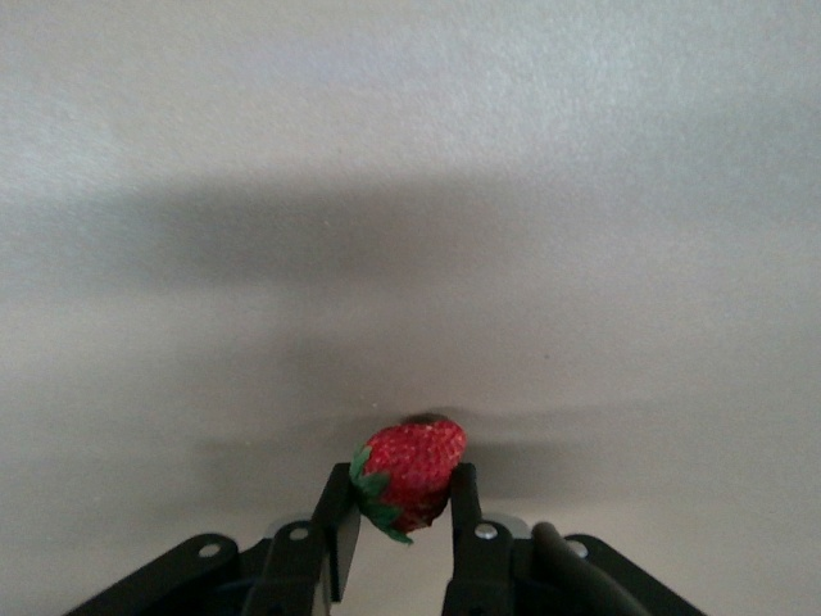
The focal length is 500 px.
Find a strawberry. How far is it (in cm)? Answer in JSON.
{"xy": [403, 467], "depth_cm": 13.4}
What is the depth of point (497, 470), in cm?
15.9
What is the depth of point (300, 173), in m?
0.133
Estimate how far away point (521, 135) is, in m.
0.130
